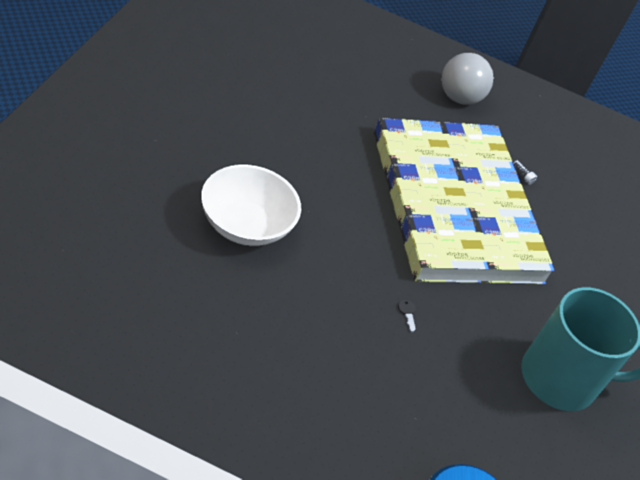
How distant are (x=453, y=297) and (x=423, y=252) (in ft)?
0.194

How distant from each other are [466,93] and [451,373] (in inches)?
16.37

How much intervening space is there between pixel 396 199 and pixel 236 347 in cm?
28.6

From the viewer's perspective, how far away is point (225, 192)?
1.063 m

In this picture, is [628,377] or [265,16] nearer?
[628,377]

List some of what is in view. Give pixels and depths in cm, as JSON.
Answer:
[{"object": "book", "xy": [460, 203], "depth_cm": 112.1}, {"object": "ball", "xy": [467, 78], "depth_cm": 123.5}]

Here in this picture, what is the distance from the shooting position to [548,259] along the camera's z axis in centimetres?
109.4

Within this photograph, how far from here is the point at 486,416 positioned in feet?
3.162

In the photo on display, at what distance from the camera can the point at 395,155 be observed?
1.149m

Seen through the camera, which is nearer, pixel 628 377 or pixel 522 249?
pixel 628 377

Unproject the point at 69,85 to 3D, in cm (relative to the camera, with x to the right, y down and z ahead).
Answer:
(-29.3, -18.1, 113.5)

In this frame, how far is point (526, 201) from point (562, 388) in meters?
0.266

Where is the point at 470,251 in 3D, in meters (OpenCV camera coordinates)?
(0.167, 0.013, 1.074)

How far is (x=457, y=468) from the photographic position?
2.873ft

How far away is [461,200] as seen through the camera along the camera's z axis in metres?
1.125

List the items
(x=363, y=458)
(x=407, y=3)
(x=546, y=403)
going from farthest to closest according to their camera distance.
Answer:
(x=407, y=3)
(x=546, y=403)
(x=363, y=458)

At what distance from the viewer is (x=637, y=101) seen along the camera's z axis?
8.703ft

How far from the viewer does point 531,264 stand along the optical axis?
1.083 m
